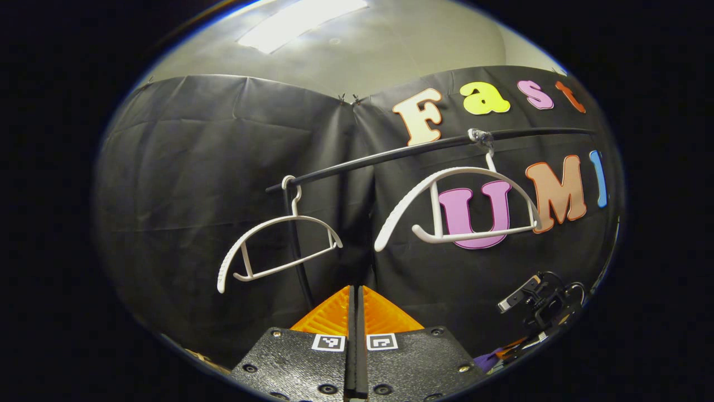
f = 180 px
### How far is the spot at x=305, y=140 beyond the spot at x=257, y=199 as seen from the camera?
around 16.9 centimetres

### Compute the depth difference, the spot at x=433, y=317 minus the spot at x=287, y=157.
around 8.8 centimetres

### How far into the scene is the spot at x=352, y=158, counting from the camera?
around 83.2 centimetres

### Estimate the distance between the camera and the spot at x=395, y=274.
around 82.6 centimetres

